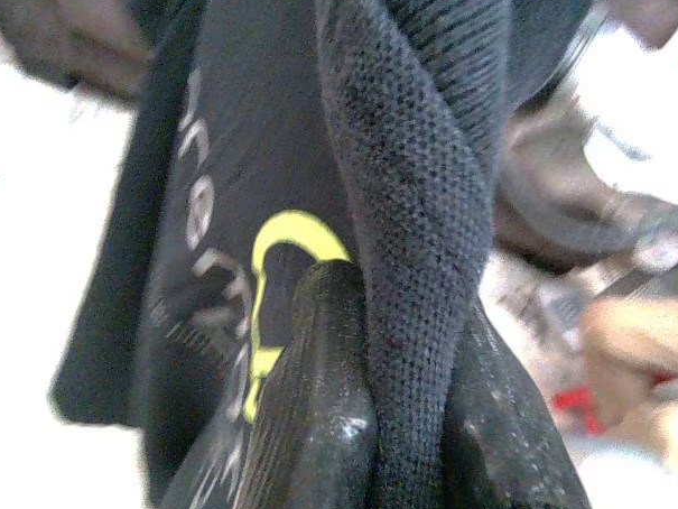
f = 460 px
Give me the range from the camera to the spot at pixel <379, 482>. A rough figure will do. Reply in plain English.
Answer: Somewhere near 6 centimetres.
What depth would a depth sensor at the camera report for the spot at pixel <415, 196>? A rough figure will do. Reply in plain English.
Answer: Close to 6 centimetres.
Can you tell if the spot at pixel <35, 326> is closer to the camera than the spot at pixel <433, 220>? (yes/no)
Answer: no
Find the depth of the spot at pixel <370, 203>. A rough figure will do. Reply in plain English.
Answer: 6 centimetres.
